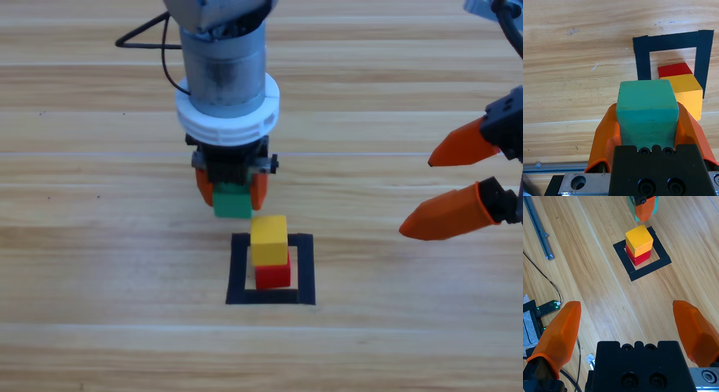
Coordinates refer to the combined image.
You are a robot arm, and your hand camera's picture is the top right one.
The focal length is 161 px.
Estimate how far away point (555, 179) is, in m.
0.07
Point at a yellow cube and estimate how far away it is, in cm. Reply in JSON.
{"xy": [685, 90], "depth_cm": 15.8}
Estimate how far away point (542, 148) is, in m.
0.33
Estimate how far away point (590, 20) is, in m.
0.20
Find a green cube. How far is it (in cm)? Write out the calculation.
Location: (646, 106)
Edge pixels: (616, 116), (678, 113)
Span in pixels = √((678 − 616)² + (116 − 113)²) = 62 px
Actual span ≈ 4.1 cm
Distance from the camera = focal length × actual span / span in pixels = 161 × 4.1 / 62 = 10.6 cm
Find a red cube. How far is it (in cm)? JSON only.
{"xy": [674, 69], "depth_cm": 21.1}
